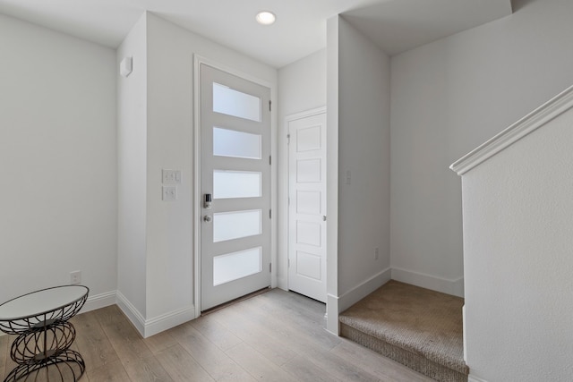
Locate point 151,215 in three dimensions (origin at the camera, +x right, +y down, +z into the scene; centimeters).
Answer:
(-111, 20, 213)

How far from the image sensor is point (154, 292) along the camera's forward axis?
214cm

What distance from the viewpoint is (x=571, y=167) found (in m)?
1.23

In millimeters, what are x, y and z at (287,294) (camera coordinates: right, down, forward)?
(15, 1172, 2920)

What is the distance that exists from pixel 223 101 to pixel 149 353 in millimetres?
2252

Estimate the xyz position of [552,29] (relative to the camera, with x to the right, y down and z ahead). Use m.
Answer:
(2.07, -1.26, 2.01)

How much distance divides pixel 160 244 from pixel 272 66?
7.54 ft

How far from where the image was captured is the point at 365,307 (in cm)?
226

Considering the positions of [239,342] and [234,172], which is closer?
[239,342]

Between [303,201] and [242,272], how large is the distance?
3.37 ft

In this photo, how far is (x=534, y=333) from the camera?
4.33ft

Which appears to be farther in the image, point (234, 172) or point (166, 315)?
point (234, 172)

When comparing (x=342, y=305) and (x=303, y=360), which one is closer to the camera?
(x=303, y=360)

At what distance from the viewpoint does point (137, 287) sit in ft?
7.40

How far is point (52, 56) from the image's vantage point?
7.68 ft

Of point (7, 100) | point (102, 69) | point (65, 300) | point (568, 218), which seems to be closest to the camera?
point (568, 218)

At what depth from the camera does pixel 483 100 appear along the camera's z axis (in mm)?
2320

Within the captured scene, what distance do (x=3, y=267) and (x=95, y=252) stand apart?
621mm

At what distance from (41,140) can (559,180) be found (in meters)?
3.66

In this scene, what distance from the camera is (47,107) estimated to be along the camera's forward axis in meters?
2.31

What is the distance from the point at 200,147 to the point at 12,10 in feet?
5.72

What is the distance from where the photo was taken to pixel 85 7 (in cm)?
203

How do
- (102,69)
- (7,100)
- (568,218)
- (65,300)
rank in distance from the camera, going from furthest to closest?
1. (102,69)
2. (7,100)
3. (65,300)
4. (568,218)
